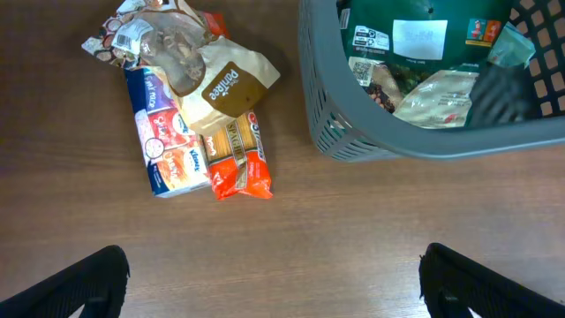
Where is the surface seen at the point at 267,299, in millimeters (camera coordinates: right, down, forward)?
(-22, 194, 397)

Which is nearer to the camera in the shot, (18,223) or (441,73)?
(441,73)

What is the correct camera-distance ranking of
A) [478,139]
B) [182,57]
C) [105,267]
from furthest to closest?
[182,57], [478,139], [105,267]

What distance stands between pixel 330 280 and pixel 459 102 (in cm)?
29.4

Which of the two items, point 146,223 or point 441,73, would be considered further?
point 146,223

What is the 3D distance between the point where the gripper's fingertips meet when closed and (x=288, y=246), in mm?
330

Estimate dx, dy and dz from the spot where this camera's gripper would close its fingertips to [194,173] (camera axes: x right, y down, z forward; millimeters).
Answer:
(-115, -16, 277)

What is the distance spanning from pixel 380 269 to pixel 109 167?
42.2 centimetres

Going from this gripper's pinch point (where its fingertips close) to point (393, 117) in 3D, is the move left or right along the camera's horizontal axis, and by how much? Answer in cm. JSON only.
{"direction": "right", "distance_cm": 6.3}

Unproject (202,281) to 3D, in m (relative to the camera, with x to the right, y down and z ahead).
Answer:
(-0.113, 0.168, 0.395)

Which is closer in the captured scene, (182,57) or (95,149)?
(182,57)

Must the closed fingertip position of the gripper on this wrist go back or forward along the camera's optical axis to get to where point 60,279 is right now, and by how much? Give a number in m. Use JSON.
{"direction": "back", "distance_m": 0.027}

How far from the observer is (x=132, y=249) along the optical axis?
39.6 centimetres

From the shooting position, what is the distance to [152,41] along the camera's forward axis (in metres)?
0.37

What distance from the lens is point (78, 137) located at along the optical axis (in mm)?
419

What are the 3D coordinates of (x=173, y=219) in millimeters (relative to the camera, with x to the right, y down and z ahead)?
(-158, 85, 408)

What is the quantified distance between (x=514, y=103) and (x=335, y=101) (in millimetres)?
450

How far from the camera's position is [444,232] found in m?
0.43

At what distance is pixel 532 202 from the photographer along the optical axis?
0.45 m

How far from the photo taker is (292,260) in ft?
1.34

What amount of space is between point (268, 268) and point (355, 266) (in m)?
0.12

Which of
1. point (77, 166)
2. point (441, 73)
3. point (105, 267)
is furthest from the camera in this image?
point (77, 166)

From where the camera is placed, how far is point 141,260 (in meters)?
0.39

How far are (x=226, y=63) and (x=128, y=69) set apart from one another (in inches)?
5.10

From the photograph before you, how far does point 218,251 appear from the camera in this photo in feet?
1.32

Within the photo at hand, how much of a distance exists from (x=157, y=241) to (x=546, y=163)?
0.62 metres

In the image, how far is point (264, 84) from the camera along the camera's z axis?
15.62 inches
